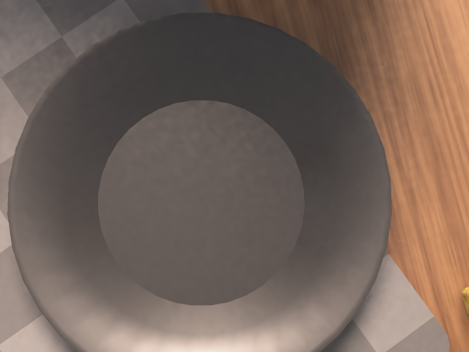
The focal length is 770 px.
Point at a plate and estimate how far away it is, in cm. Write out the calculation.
Position in the image: (199, 192)
Edge pixels: (9, 182), (390, 182)
Apparent size = 390 - 9 = 381 px
Physical size: about 16.2 cm
Distance from the camera = focal length * physical size / apparent size = 770 * 16.2 / 381 = 32.7 cm
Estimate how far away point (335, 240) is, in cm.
33.4
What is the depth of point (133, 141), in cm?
34.6
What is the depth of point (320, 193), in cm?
34.1
